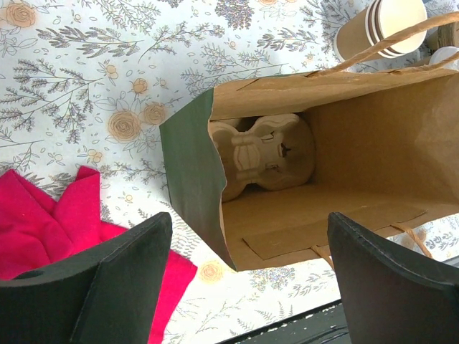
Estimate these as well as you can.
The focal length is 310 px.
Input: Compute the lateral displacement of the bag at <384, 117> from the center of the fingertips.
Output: 134 millimetres right
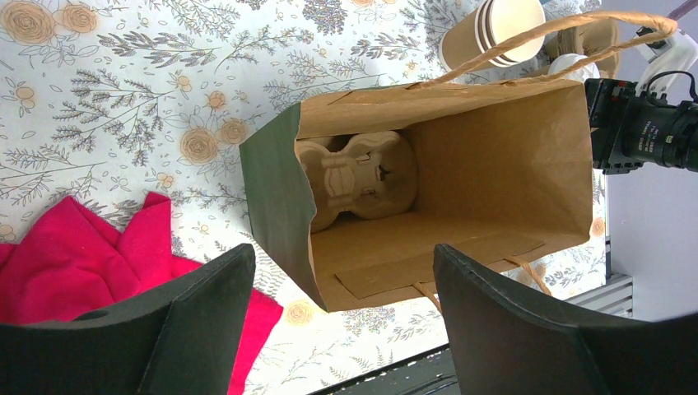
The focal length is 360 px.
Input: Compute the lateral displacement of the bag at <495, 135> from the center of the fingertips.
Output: 132 millimetres right
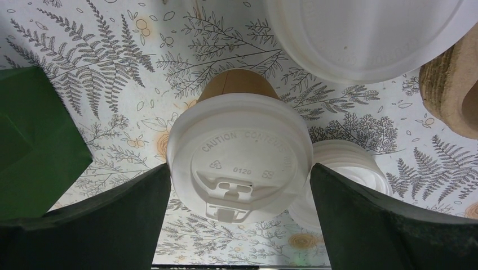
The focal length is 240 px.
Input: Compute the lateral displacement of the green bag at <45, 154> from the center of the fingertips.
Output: 175 millimetres left
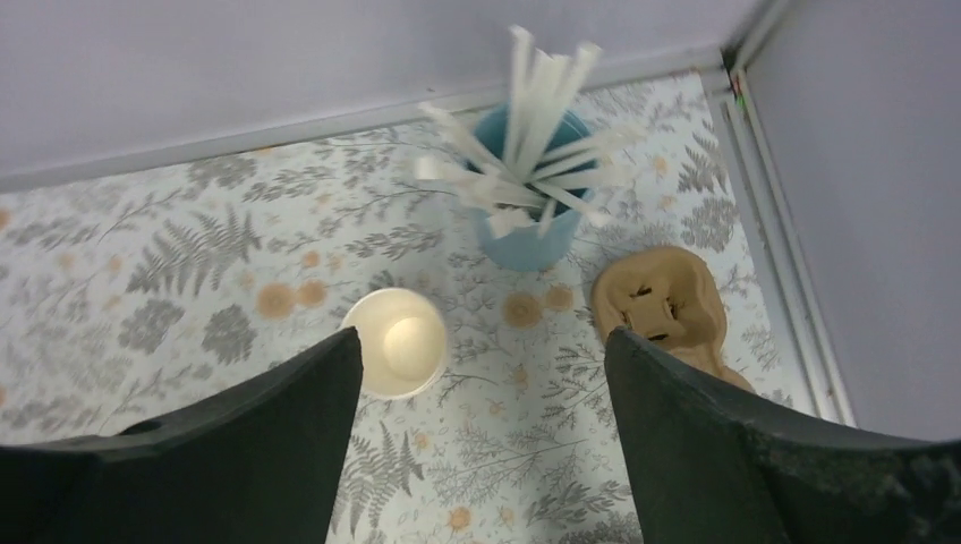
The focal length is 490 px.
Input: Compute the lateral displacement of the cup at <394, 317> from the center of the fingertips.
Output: 71 millimetres left
